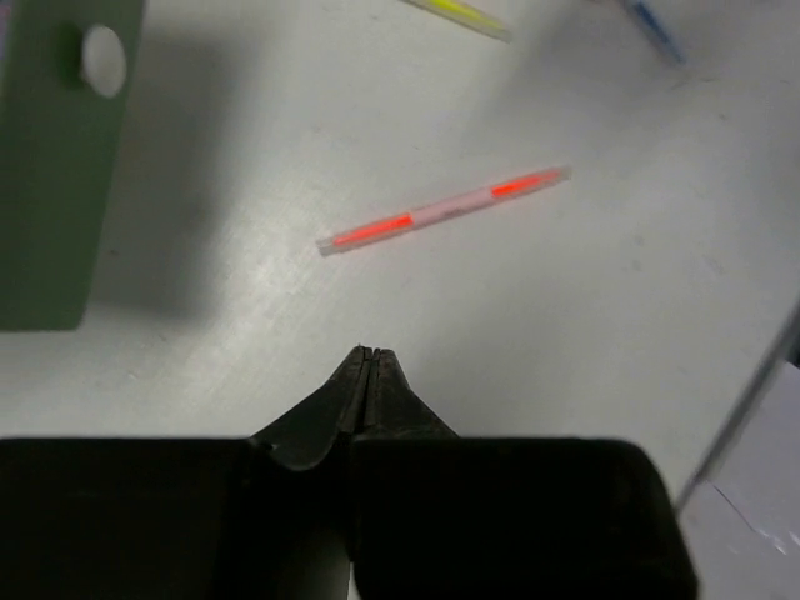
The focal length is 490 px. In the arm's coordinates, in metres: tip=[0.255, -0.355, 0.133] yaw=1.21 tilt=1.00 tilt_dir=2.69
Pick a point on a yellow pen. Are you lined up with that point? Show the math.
Yellow pen: pixel (498, 31)
Where the gripper would land if it went straight down: (352, 359)
Offset right in the picture ≈ 0.085 m
Offset up in the picture ≈ 0.196 m
Picture right, in the arm's axes = (cos(yaw), sin(yaw)) = (cos(1.21), sin(1.21)) = (0.353, 0.936)
Picture up, in the arm's axes = (-sin(yaw), cos(yaw)) = (-0.936, 0.353)
Move = offset right × picture right + offset up × picture up = 0.085 × (0.353, 0.936) + 0.196 × (-0.936, 0.353) = (-0.153, 0.149) m
Target = tip + move = (0.255, -0.355) + (-0.153, 0.149) = (0.102, -0.206) m
Length of the move = √((-0.153)² + 0.149²) = 0.214 m
Lined up (within 0.02 m)? 0.214 ≥ 0.02, so no
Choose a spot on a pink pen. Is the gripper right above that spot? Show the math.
Pink pen: pixel (454, 206)
Where the gripper would land if it went straight down: (352, 359)
Offset right in the picture ≈ 0.056 m
Offset up in the picture ≈ 0.086 m
Picture right, in the arm's axes = (cos(yaw), sin(yaw)) = (cos(1.21), sin(1.21)) = (0.353, 0.936)
Picture up, in the arm's axes = (-sin(yaw), cos(yaw)) = (-0.936, 0.353)
Move = offset right × picture right + offset up × picture up = 0.056 × (0.353, 0.936) + 0.086 × (-0.936, 0.353) = (-0.061, 0.083) m
Target = tip + move = (0.255, -0.355) + (-0.061, 0.083) = (0.194, -0.272) m
Length of the move = √((-0.061)² + 0.083²) = 0.103 m
Lined up (within 0.02 m)? 0.103 ≥ 0.02, so no
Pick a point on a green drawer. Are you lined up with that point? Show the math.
Green drawer: pixel (59, 128)
Where the gripper would land if it went straight down: (352, 359)
Offset right in the picture ≈ -0.099 m
Offset up in the picture ≈ 0.073 m
Picture right, in the arm's axes = (cos(yaw), sin(yaw)) = (cos(1.21), sin(1.21)) = (0.353, 0.936)
Picture up, in the arm's axes = (-sin(yaw), cos(yaw)) = (-0.936, 0.353)
Move = offset right × picture right + offset up × picture up = -0.099 × (0.353, 0.936) + 0.073 × (-0.936, 0.353) = (-0.103, -0.067) m
Target = tip + move = (0.255, -0.355) + (-0.103, -0.067) = (0.152, -0.422) m
Length of the move = √((-0.103)² + (-0.067)²) = 0.123 m
Lined up (within 0.02 m)? 0.123 ≥ 0.02, so no
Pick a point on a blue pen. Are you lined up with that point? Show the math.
Blue pen: pixel (654, 31)
Where the gripper would land if it went straight down: (352, 359)
Offset right in the picture ≈ 0.188 m
Offset up in the picture ≈ 0.205 m
Picture right, in the arm's axes = (cos(yaw), sin(yaw)) = (cos(1.21), sin(1.21)) = (0.353, 0.936)
Picture up, in the arm's axes = (-sin(yaw), cos(yaw)) = (-0.936, 0.353)
Move = offset right × picture right + offset up × picture up = 0.188 × (0.353, 0.936) + 0.205 × (-0.936, 0.353) = (-0.126, 0.248) m
Target = tip + move = (0.255, -0.355) + (-0.126, 0.248) = (0.129, -0.107) m
Length of the move = √((-0.126)² + 0.248²) = 0.278 m
Lined up (within 0.02 m)? 0.278 ≥ 0.02, so no
